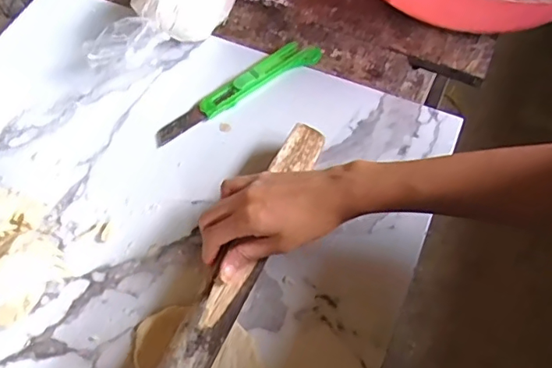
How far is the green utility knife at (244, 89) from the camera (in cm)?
55.1
